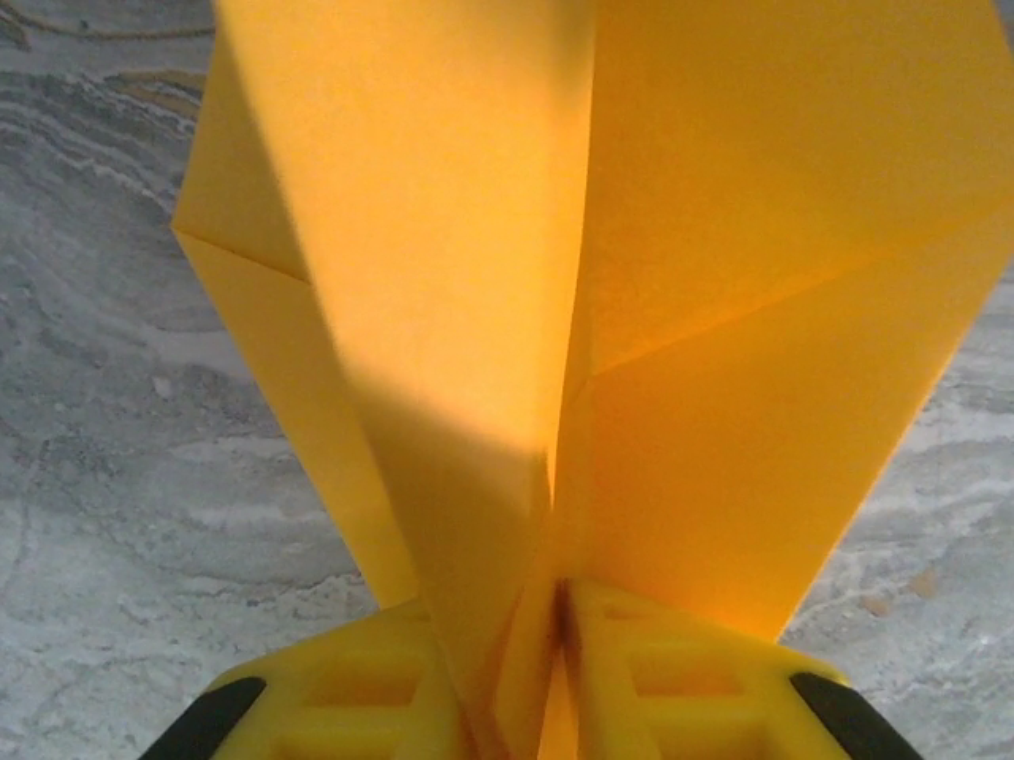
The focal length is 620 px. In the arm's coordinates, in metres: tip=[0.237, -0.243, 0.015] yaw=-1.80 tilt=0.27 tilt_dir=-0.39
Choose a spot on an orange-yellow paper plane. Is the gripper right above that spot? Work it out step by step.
Orange-yellow paper plane: at (596, 292)
Going straight down, the gripper lands at: (523, 609)
Offset right in the image: about 0.009 m
Offset up in the image: about 0.047 m
Image right, in the arm's axes = (cos(yaw), sin(yaw)) = (cos(-1.80), sin(-1.80)) = (-0.227, -0.974)
Image up, in the arm's axes = (-sin(yaw), cos(yaw)) = (0.974, -0.227)
Move = offset right * image right + offset up * image up = 0.009 * (-0.227, -0.974) + 0.047 * (0.974, -0.227) = (0.044, -0.019) m
New position = tip + move = (0.237, -0.243) + (0.044, -0.019) = (0.281, -0.262) m
Length of the move = sqrt(0.044^2 + (-0.019)^2) = 0.048 m
Lined up (within 0.02 m)? 0.048 >= 0.02, so no
